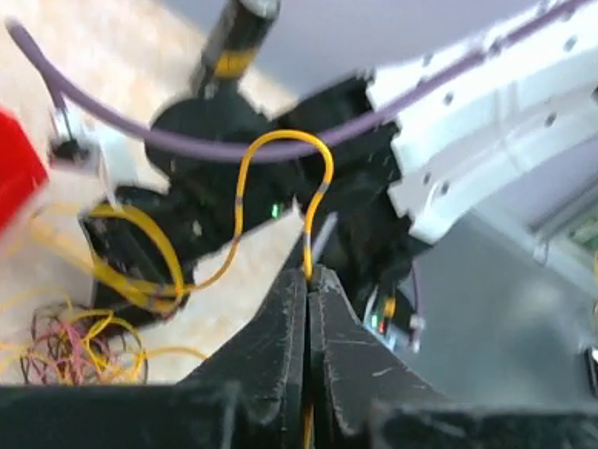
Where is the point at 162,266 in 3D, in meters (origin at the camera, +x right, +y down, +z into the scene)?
(-0.100, 0.030, 0.440)

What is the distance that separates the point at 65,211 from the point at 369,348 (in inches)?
20.65

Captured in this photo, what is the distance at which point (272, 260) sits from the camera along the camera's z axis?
0.645m

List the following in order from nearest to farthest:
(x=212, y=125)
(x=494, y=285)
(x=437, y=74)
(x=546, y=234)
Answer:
1. (x=212, y=125)
2. (x=437, y=74)
3. (x=494, y=285)
4. (x=546, y=234)

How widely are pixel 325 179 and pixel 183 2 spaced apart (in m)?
0.574

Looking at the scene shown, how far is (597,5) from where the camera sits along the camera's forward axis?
0.387 m

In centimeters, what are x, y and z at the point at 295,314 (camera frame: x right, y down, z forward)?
(-0.1, 1.6, 11.0)

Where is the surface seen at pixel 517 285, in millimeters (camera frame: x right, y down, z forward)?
(294, 81, 806)

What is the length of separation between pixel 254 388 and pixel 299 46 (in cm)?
81.0

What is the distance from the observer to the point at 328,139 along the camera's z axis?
398mm

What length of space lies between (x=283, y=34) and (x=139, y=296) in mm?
503

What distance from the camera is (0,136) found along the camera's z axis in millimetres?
507

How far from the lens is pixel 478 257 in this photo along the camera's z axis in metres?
0.802

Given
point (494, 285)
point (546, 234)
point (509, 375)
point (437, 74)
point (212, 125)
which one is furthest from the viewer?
point (546, 234)

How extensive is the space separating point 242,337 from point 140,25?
0.739 metres

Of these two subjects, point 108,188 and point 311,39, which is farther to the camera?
point 311,39

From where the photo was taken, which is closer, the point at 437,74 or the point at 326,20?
the point at 437,74

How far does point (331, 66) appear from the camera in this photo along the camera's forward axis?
84.4cm

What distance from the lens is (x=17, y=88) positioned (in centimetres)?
61.7

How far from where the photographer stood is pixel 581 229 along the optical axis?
0.917 m

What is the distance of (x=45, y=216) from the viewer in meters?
0.552

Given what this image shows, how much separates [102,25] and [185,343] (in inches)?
16.40

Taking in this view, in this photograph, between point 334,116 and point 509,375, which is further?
point 509,375
